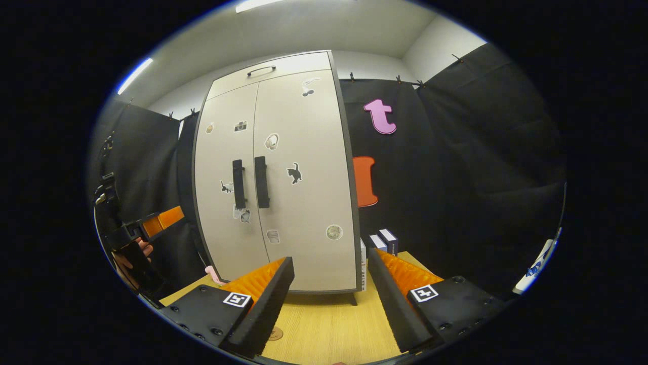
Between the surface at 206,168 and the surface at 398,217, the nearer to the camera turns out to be the surface at 206,168.
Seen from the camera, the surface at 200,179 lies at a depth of 44.0 centimetres.
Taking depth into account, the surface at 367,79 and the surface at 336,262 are 129.6 centimetres apart.
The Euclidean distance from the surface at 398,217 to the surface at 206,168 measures 99.1 centimetres.
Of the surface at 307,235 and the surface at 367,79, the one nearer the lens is the surface at 307,235.
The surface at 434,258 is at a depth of 84.6 centimetres.
